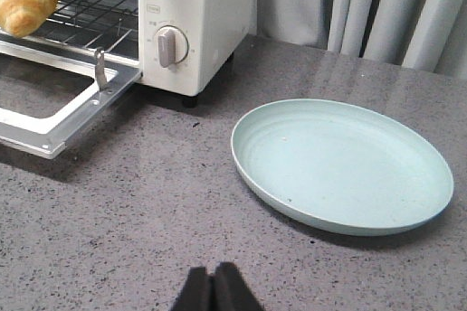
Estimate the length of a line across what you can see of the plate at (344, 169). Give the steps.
Actual span ≈ 19.5 cm
Opposite edges: (231, 140), (452, 196)
Apparent span = √((452 - 231)² + (196 - 140)²) = 228 px
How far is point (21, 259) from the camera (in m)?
0.311
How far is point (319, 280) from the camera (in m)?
0.322
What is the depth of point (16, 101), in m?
0.473
